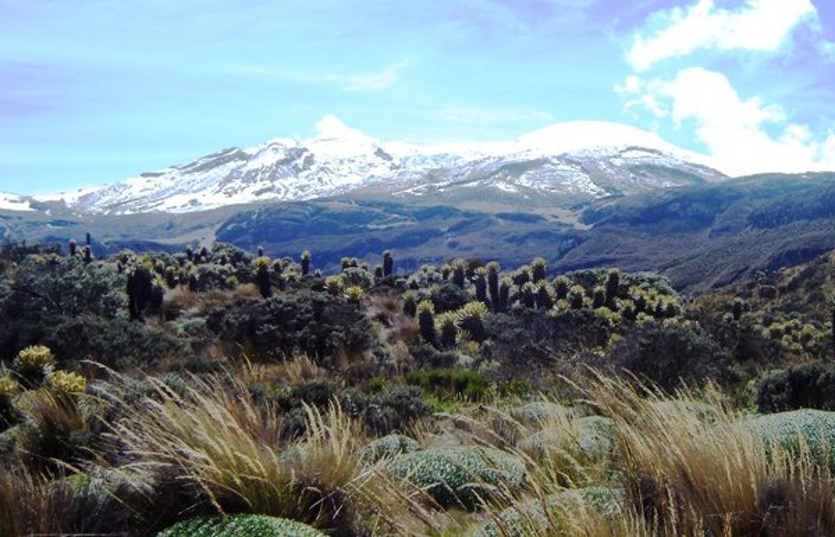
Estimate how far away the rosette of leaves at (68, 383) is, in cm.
668.2
